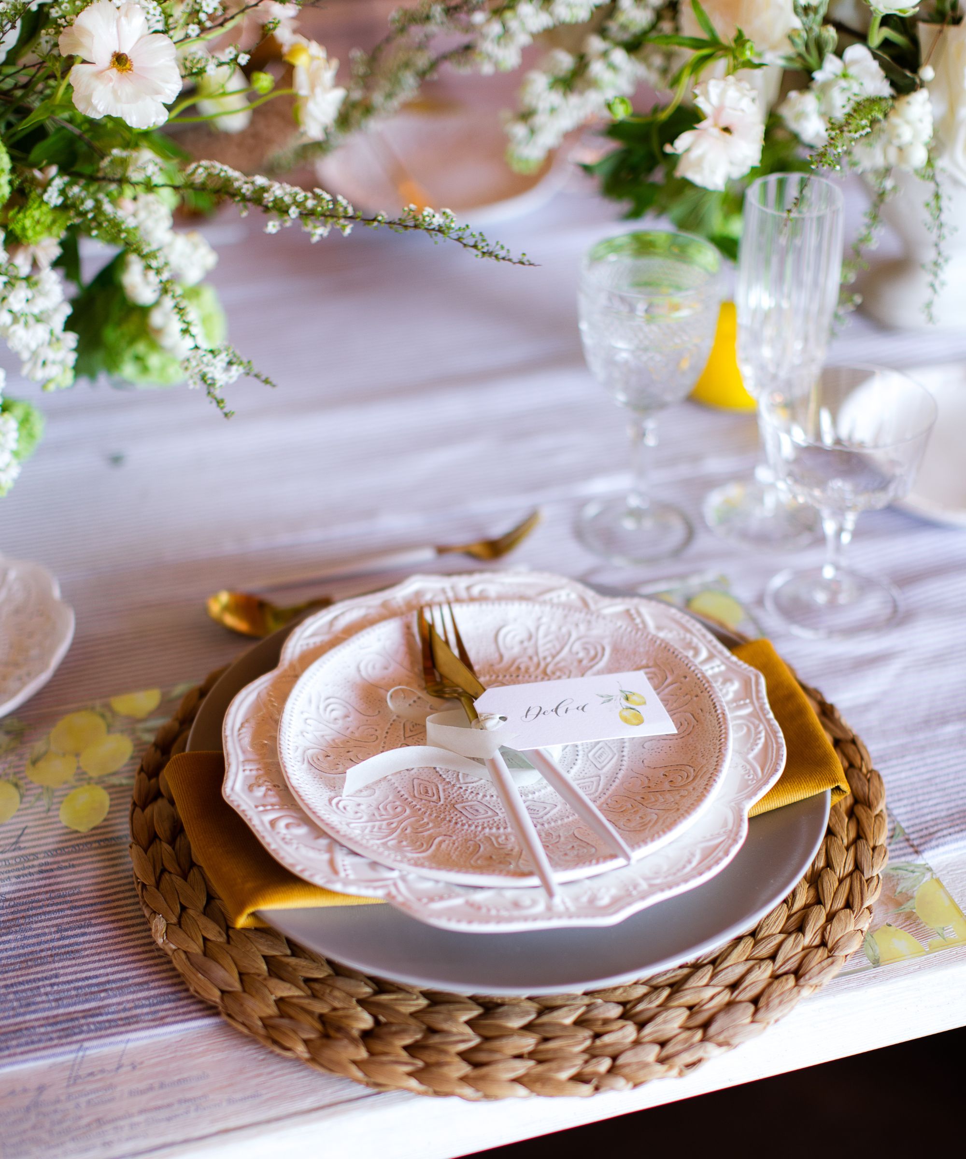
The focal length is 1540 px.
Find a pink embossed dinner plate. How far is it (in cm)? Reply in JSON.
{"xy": [470, 802], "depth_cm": 76.5}
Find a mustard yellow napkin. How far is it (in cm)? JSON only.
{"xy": [290, 890], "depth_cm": 72.0}
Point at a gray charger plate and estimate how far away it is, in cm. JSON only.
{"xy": [541, 948], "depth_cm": 70.6}
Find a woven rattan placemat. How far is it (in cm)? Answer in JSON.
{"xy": [508, 1026], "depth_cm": 70.4}
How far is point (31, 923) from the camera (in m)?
0.798
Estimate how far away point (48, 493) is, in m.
1.131
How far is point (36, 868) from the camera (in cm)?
82.9
